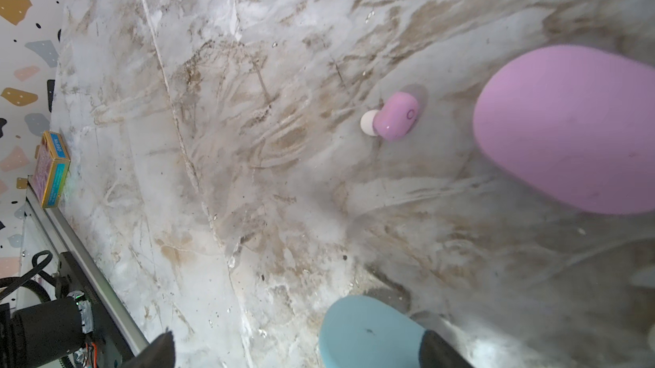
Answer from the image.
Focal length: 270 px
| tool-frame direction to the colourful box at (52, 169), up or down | down |
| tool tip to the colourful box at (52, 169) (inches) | 17.4 |
